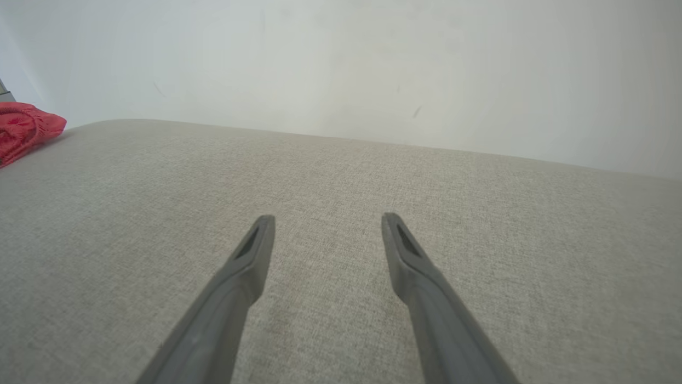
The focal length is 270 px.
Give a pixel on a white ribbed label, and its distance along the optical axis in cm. Can't see any white ribbed label.
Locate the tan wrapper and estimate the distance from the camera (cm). No tan wrapper in view.
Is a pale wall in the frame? Yep.
